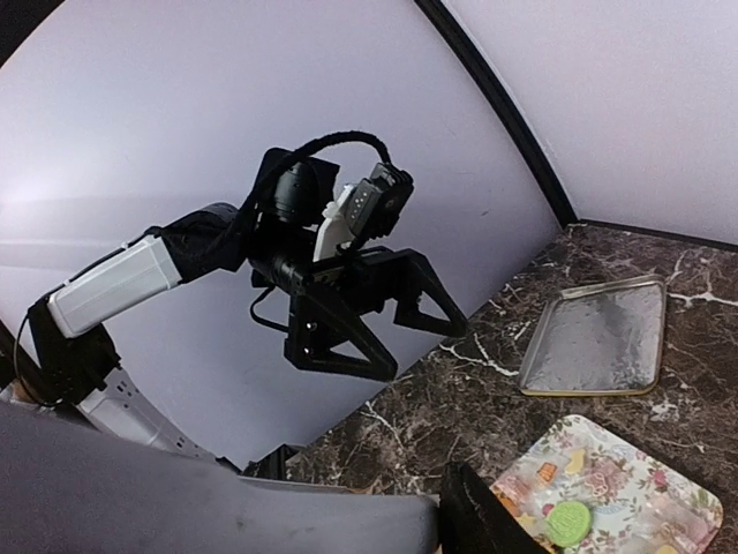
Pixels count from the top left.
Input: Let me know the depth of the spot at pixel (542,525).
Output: The camera is 28.4 cm from the spot at pixel (542,525).
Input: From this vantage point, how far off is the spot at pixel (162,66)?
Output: Estimated at 53.4 cm.
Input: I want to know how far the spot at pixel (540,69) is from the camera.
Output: Roughly 51.9 cm from the viewpoint.
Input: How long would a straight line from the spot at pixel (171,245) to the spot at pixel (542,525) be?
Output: Around 42.9 cm.
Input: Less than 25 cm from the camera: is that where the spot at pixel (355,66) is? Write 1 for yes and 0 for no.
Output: 0
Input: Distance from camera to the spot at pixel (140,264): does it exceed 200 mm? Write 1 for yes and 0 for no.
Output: 1
